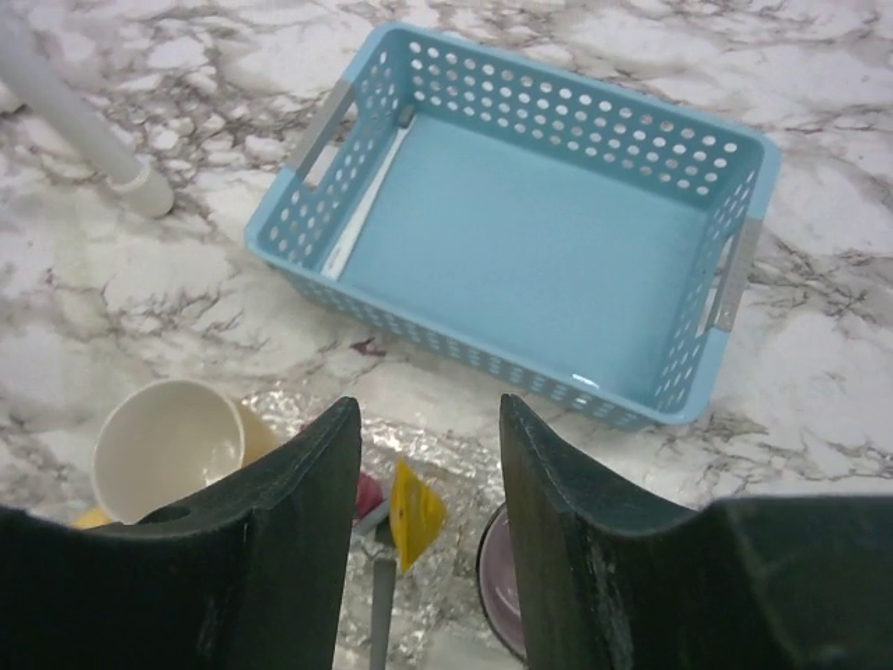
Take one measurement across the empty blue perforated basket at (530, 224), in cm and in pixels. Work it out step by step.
Actual size: about 29.5 cm
Opposite edges: (296, 148), (740, 296)
Size in the image = sqrt((740 - 296)^2 + (296 - 148)^2) = 468 px
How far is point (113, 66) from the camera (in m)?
0.507
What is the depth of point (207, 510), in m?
0.076
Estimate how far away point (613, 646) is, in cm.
5.7
